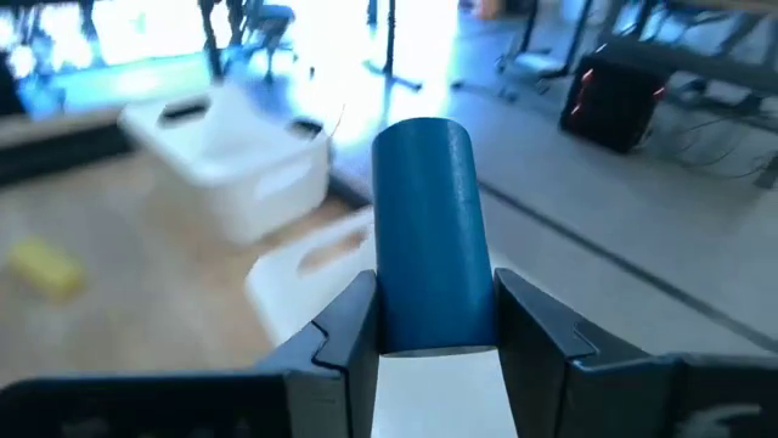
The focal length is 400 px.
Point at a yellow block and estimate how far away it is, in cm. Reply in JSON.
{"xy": [41, 263], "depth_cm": 32.8}
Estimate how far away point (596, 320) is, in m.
1.421
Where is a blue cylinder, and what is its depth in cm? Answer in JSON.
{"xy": [439, 318], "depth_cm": 8.9}
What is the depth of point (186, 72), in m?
3.051
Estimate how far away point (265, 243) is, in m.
0.383
